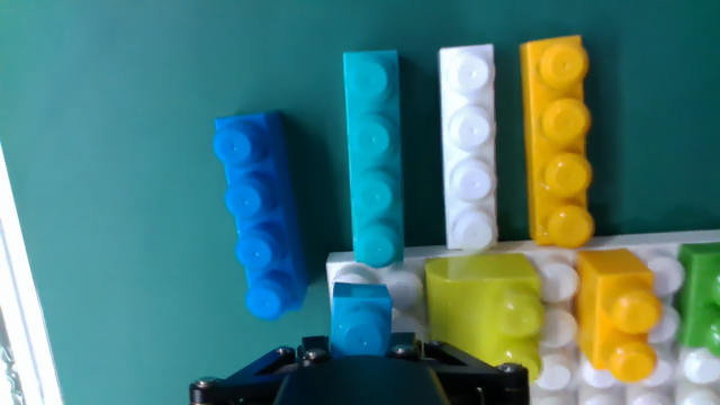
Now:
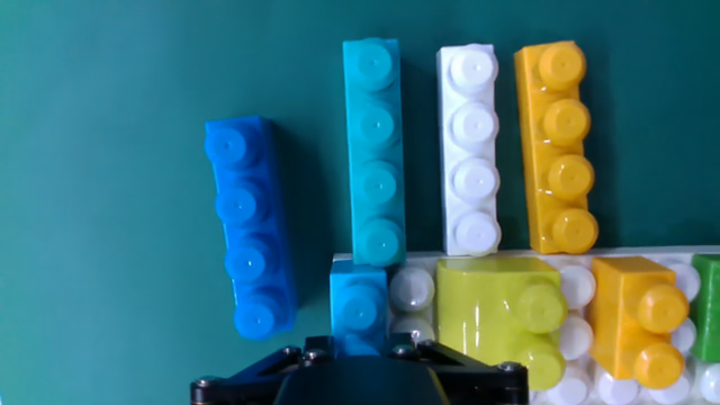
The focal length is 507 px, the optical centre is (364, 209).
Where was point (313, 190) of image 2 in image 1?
[320, 179]
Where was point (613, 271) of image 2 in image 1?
[593, 272]
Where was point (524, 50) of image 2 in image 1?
[528, 45]
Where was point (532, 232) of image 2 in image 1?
[531, 222]
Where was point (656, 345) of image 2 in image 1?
[630, 345]
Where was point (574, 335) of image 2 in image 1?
[558, 327]
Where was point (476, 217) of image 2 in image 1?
[473, 216]
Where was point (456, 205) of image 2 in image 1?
[455, 202]
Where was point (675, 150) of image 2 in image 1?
[682, 145]
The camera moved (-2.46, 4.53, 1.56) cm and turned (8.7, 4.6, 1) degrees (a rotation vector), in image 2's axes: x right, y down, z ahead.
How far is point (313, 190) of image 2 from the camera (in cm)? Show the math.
Same point in image 1: (320, 179)
Lens distortion: small
Without the rotation = (320, 179) rotated by (-8.7, -4.6, -1) degrees = (279, 257)
Parallax in y = 257 − 190 = 67 px
Pixels from centre = 257 − 209 = 48 px
Depth = (focal length × move down − pixels from centre × move ahead) / parallax = (507 × 4.53 − 48 × 1.56) / 67 = (2296.71 − 74.88) / 67 = 2221.83 / 67 = 33.2 cm
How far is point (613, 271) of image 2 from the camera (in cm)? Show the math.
Same point in image 1: (593, 272)
Lens distortion: small
Without the rotation = (593, 272) rotated by (-8.7, -4.6, -1) degrees = (553, 345)
Parallax in y = 345 − 271 = 74 px
Pixels from centre = 345 − 209 = 136 px
Depth = (focal length × move down − pixels from centre × move ahead) / parallax = (507 × 4.53 − 136 × 1.56) / 74 = (2296.71 − 212.16) / 74 = 2084.55 / 74 = 28.2 cm
